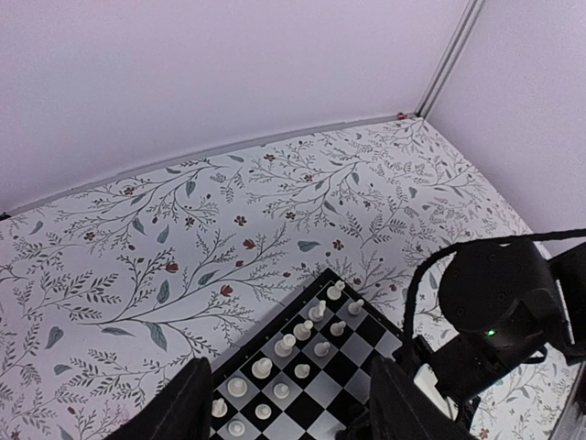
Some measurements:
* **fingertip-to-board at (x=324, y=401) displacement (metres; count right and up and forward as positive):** (+0.035, -0.212, +0.115)
